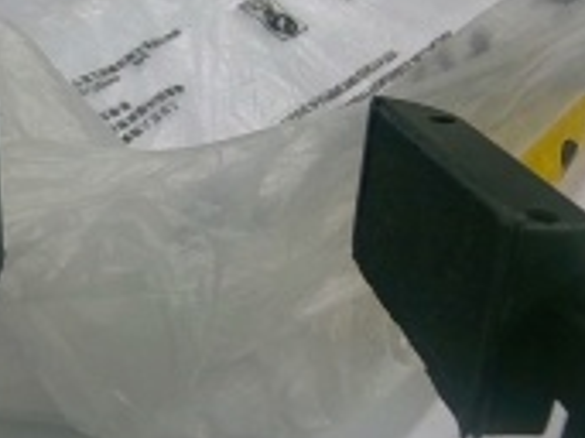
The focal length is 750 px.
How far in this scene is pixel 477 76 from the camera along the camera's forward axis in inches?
7.95

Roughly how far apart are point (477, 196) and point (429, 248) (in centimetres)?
1.2

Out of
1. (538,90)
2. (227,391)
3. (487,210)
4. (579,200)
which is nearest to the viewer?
(487,210)

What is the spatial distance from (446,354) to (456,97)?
11.3 centimetres

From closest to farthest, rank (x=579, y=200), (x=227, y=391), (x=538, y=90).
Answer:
(x=227, y=391)
(x=538, y=90)
(x=579, y=200)

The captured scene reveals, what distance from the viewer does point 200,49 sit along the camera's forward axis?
242mm

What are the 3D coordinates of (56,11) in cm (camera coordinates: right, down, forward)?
(-7.9, -7.0, 23.7)

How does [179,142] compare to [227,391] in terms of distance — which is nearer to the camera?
[227,391]

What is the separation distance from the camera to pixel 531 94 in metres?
0.21

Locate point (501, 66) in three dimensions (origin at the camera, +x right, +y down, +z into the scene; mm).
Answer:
(53, -40, 208)

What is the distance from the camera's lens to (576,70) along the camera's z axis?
22.9 cm

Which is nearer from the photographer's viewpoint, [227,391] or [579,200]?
[227,391]

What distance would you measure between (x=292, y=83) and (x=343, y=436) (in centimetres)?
11.3

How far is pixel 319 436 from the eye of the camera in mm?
175

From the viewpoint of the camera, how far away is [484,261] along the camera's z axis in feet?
0.28

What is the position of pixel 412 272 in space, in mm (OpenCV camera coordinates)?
(15, 7, 101)

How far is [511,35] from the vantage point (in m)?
0.22

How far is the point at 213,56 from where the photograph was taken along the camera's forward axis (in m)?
0.24

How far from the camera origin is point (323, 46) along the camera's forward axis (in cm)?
25.7

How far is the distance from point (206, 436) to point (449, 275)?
0.09 m

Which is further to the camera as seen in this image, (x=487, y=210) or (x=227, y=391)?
(x=227, y=391)

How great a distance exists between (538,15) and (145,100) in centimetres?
11.7
